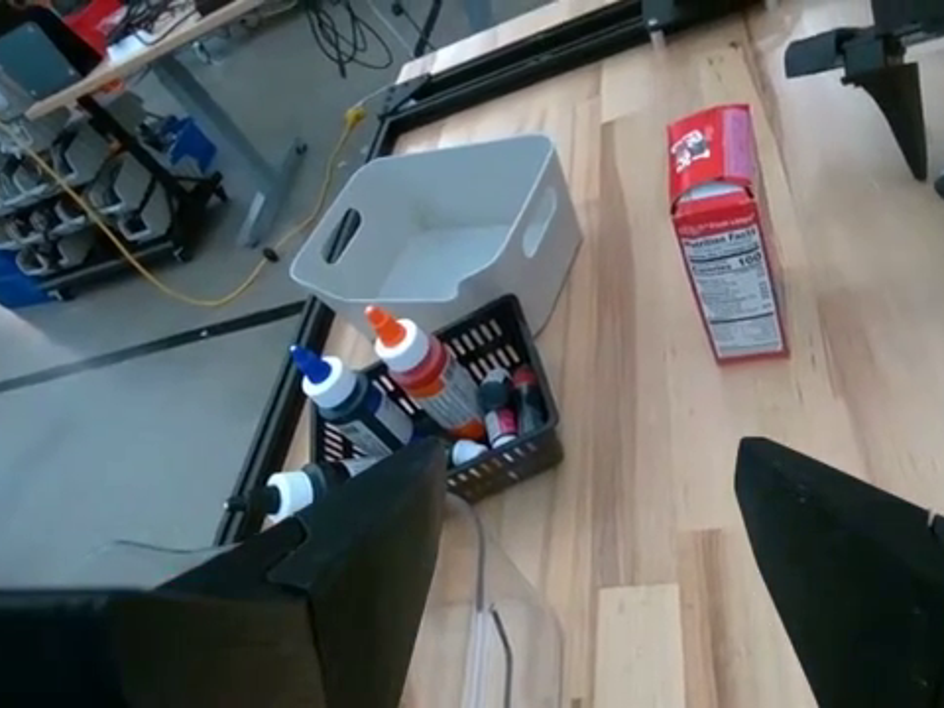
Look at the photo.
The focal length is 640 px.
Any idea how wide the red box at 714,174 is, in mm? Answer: 37 mm
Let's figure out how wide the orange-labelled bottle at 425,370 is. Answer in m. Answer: 0.034 m
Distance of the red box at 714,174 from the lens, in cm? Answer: 28.2 cm
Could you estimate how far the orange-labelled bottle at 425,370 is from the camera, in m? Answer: 0.361 m
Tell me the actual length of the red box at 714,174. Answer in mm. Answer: 133 mm
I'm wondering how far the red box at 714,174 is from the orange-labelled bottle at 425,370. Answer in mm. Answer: 185 mm
